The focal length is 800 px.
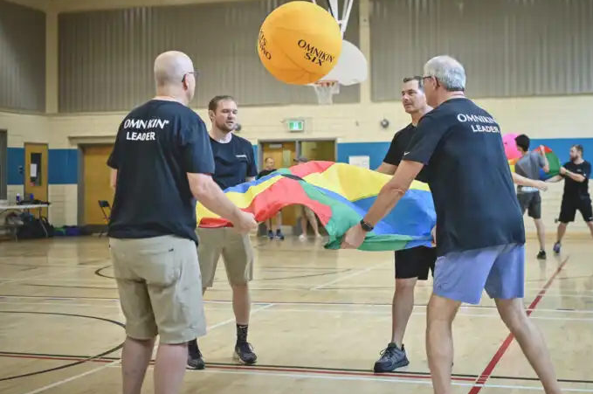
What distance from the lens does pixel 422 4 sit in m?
19.9

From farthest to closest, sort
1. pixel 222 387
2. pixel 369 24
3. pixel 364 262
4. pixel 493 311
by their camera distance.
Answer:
pixel 369 24 → pixel 364 262 → pixel 493 311 → pixel 222 387

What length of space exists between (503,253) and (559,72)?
52.2 ft

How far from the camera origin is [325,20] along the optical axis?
6.81m

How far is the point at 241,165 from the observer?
5916mm

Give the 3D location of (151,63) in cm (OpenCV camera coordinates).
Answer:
(-402, -371, 2212)

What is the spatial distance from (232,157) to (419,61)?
14.8 m

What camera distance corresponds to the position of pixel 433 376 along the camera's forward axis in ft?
13.6

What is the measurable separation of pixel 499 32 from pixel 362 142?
439 centimetres

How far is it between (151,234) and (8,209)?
1739 centimetres

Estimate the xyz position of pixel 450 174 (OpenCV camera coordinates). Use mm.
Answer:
(797, -118, 4098)

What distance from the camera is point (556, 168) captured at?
14.1 m

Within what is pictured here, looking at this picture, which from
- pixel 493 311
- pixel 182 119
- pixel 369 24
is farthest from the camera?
pixel 369 24

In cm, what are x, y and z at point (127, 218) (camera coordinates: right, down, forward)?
(-84, 11, 401)

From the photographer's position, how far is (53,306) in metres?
8.91

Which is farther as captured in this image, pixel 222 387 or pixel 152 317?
pixel 222 387

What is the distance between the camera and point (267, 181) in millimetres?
5632

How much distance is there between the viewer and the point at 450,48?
19.6 m

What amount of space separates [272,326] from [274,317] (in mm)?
469

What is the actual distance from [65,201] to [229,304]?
15.5 metres

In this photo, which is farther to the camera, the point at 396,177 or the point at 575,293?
the point at 575,293

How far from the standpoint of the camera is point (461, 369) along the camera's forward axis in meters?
5.63

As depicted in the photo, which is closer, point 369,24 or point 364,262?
point 364,262
